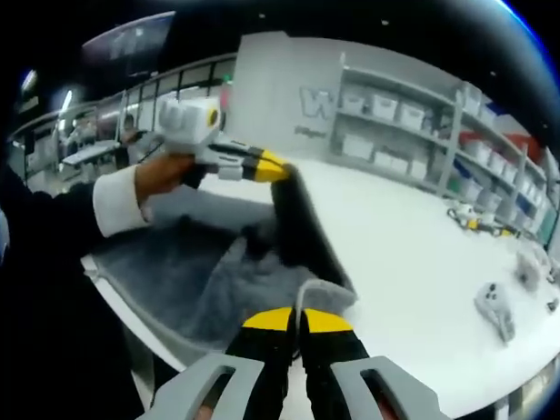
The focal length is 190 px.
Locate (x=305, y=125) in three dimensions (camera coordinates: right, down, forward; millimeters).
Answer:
(356, -1255, 2661)

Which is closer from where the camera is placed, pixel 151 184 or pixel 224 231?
pixel 151 184

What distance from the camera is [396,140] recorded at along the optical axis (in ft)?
7.361

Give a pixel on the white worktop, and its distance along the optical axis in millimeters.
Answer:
(416, 258), 302 millimeters

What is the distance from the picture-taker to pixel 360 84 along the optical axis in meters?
2.088

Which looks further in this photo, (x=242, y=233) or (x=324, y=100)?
(x=324, y=100)

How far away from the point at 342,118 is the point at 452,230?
93.61 inches

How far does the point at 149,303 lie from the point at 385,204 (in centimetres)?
67.6

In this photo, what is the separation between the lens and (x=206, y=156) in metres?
0.254

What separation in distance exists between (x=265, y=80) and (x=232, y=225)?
2.862 metres

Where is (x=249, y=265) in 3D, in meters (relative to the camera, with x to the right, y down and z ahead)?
(-0.041, 0.072, 0.245)

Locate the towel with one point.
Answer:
(230, 280)

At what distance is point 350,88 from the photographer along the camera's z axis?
2.171 metres

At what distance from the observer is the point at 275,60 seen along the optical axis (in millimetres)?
2258

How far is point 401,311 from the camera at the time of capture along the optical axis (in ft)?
0.619

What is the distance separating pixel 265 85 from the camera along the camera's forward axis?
7.999ft

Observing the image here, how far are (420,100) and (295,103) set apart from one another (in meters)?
1.824

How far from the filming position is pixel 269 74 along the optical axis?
2358 millimetres
